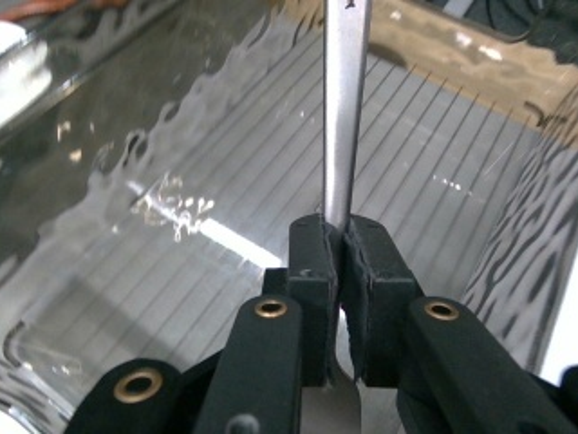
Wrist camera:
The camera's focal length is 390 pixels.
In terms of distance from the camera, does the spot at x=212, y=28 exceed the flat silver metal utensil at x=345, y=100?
Yes.

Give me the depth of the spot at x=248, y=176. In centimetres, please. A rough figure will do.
About 20 cm.

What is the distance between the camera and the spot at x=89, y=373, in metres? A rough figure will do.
About 0.15 m.

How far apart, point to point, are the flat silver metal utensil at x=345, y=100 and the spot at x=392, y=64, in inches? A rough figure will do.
About 7 in.

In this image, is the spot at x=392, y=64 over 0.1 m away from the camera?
Yes.

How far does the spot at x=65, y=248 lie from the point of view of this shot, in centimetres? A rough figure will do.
About 16 cm.

